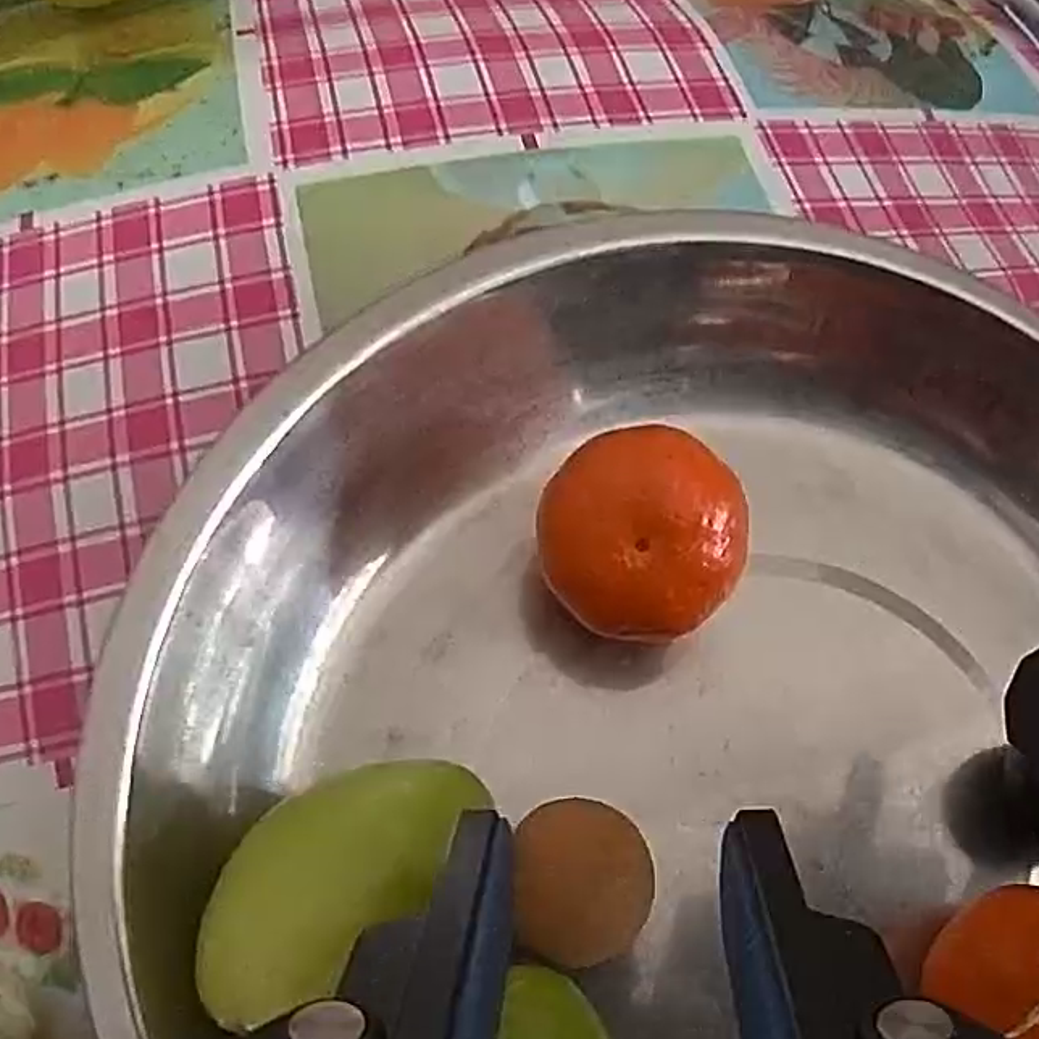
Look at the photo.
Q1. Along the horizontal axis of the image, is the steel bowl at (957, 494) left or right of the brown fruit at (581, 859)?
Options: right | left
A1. right

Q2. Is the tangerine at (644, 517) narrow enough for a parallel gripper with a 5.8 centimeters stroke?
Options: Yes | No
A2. Yes

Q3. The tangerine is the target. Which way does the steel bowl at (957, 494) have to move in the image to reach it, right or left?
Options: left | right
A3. left

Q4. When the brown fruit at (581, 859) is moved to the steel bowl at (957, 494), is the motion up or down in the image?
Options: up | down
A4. up

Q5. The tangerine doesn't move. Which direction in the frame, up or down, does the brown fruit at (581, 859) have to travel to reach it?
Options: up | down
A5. up

